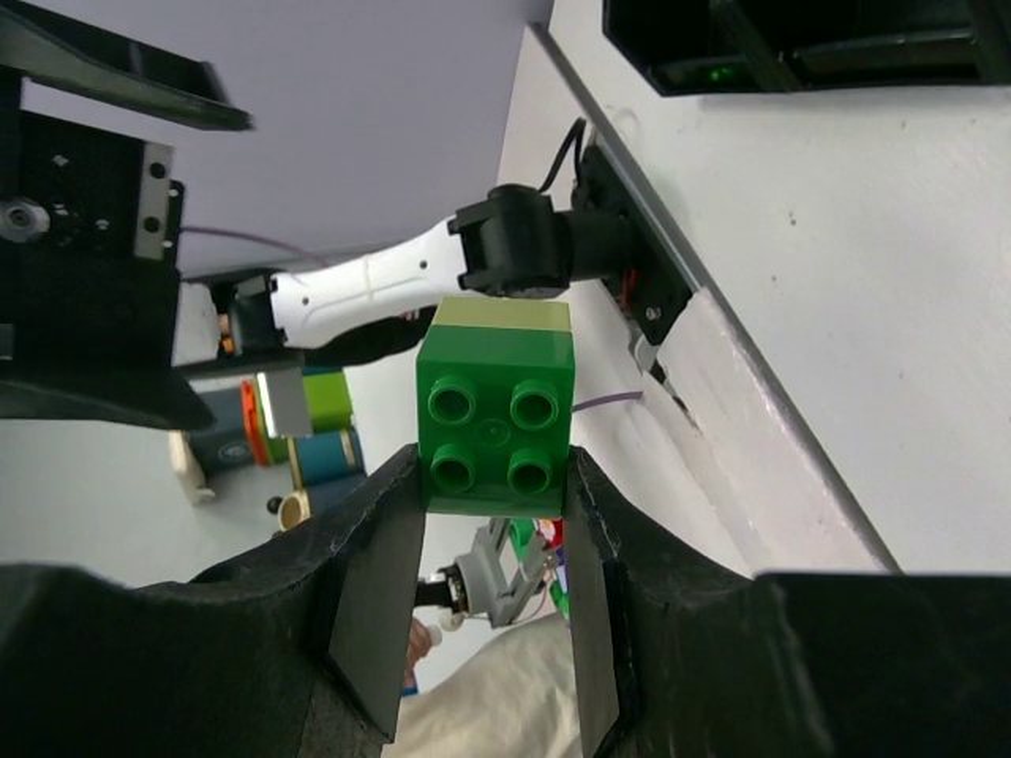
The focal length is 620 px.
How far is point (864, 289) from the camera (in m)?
0.34
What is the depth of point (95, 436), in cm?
272.2
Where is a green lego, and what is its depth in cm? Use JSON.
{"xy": [496, 359], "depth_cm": 13.0}
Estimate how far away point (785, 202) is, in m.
0.38
